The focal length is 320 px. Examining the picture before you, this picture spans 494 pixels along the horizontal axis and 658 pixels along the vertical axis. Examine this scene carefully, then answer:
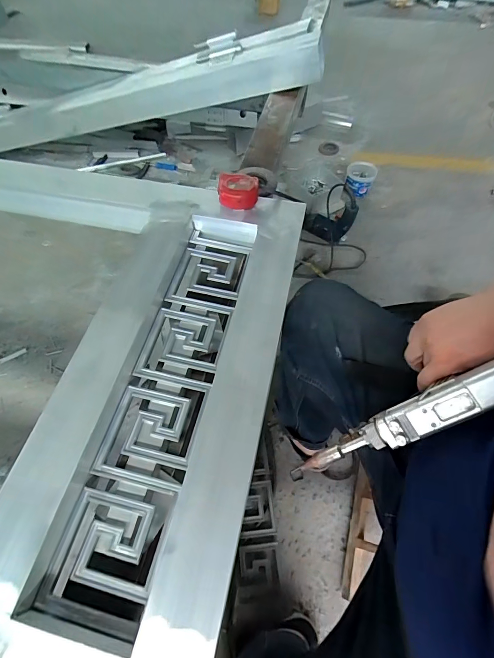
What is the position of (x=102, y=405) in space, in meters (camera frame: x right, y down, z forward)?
(-0.184, 0.097, 0.409)

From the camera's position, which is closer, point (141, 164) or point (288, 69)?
point (288, 69)

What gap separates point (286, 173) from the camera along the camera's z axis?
1.437 metres

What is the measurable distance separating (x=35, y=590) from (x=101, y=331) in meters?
0.294

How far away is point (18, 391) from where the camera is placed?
92.0cm

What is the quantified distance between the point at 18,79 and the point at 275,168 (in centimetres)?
125.5

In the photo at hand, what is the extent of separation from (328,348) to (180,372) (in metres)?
0.215

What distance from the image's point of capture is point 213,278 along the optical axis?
52.5 cm

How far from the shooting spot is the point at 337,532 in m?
0.752

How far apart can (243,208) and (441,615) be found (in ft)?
1.777

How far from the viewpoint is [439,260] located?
1.187 meters

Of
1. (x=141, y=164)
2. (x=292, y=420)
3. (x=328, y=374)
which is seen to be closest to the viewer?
(x=328, y=374)

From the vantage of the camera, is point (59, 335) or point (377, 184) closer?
point (59, 335)

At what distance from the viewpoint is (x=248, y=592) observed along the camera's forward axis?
689 mm

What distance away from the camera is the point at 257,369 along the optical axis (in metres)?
0.418

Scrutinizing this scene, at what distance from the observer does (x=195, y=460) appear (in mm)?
378

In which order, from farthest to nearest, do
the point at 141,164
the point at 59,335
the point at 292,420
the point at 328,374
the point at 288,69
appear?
1. the point at 141,164
2. the point at 59,335
3. the point at 288,69
4. the point at 292,420
5. the point at 328,374

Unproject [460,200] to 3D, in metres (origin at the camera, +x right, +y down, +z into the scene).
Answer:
(0.915, -0.550, 1.393)

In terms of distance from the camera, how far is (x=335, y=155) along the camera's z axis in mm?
1552

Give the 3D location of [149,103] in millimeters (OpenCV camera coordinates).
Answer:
(-302, -698, 1001)

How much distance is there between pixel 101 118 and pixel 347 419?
3.900ft

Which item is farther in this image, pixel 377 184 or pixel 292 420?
pixel 377 184

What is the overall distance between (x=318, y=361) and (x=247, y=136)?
1266 mm
